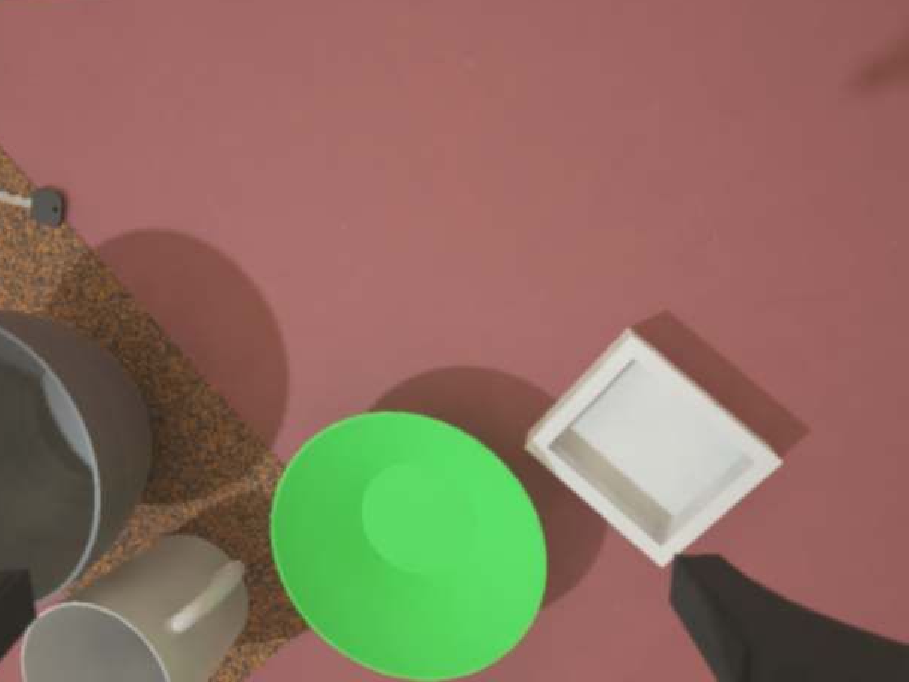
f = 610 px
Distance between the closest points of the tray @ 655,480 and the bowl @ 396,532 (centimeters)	1.8 cm
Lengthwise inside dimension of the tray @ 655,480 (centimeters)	7.7 cm
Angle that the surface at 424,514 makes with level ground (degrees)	0°
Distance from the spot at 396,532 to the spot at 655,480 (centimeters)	15.3 cm
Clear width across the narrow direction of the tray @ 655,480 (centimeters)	6.4 cm
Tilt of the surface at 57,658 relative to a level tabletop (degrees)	86°
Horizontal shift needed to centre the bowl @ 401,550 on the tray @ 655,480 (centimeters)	13.8 cm
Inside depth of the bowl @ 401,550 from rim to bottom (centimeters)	3.6 cm
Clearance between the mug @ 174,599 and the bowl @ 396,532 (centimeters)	2.6 cm
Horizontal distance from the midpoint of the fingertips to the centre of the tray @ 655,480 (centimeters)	9.0 cm
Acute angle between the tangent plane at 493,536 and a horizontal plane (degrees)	39°
